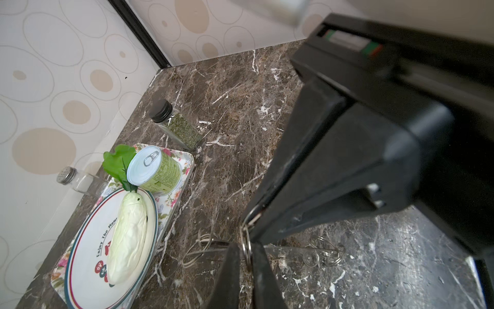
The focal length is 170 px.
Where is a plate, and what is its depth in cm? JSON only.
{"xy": [90, 292], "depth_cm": 28.8}
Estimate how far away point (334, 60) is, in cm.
7.1
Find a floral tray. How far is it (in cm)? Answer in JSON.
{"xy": [167, 201], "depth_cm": 33.7}
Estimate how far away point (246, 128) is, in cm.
35.7
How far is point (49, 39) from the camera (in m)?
0.41
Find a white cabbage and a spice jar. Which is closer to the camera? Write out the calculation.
White cabbage: at (129, 235), depth ≈ 27.6 cm
Spice jar: at (167, 117), depth ≈ 31.1 cm
Compare the depths: 27.6 < 31.1
Closer: white cabbage
